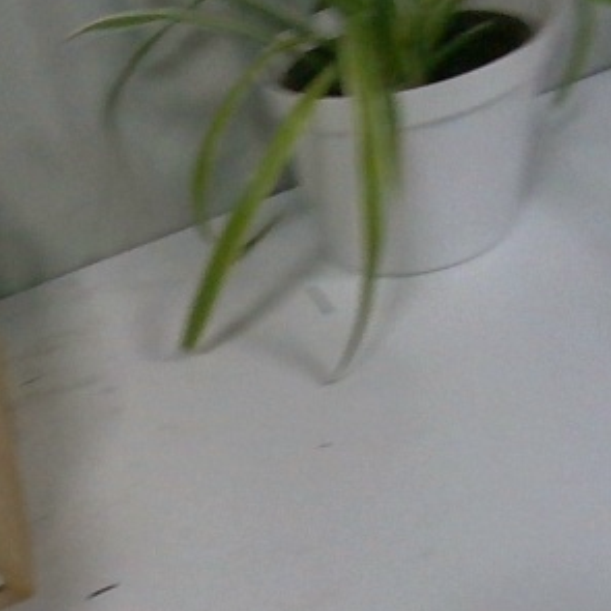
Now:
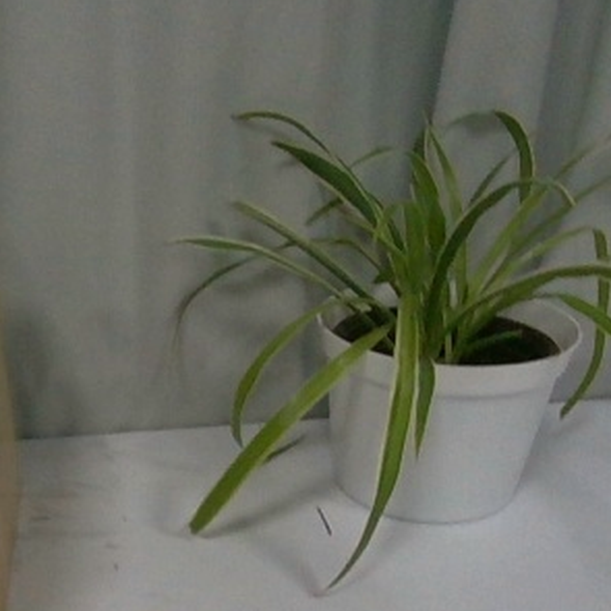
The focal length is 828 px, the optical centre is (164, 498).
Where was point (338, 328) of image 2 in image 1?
[286, 79]
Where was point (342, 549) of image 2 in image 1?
[344, 326]
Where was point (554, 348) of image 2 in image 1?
[528, 32]
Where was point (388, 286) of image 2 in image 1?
[328, 13]
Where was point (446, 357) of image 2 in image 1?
[408, 79]
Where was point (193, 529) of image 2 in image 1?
[186, 347]
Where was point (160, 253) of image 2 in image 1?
[67, 53]
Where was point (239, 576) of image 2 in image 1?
[245, 384]
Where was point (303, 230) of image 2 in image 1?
out of view
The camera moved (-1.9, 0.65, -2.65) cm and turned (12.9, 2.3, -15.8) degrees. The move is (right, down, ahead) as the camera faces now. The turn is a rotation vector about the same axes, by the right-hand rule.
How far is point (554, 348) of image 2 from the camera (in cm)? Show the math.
Same point in image 1: (528, 32)
Lens distortion: too large to triangulate
Depth by eye ~ 59.5 cm
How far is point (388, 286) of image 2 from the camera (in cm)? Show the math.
Same point in image 1: (328, 13)
Lens distortion: too large to triangulate
Depth by eye ~ 64.4 cm
